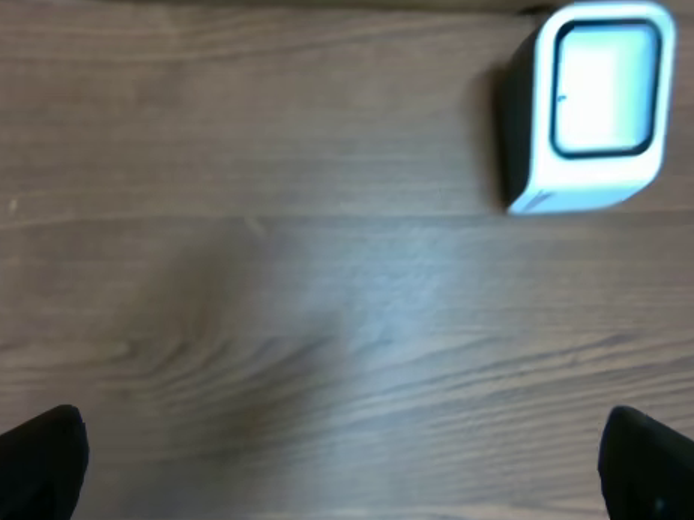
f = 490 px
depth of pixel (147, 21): 0.368m
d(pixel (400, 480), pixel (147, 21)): 0.391m
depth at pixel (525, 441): 0.357m
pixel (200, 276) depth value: 0.350m
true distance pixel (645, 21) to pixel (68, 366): 0.441m
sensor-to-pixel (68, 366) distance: 0.336m
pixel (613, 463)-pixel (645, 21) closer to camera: Pixel (613, 463)
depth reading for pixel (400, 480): 0.347m
